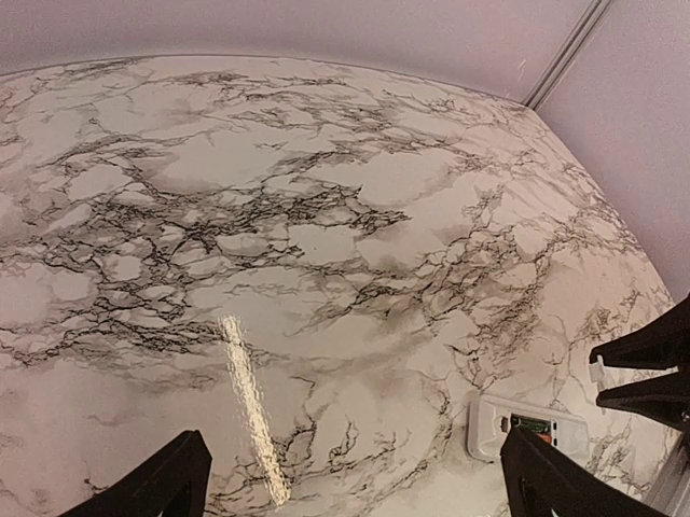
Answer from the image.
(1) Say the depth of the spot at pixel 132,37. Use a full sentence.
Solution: From the lens, the spot at pixel 132,37 is about 0.376 m away.
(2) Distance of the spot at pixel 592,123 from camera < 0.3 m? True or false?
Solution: False.
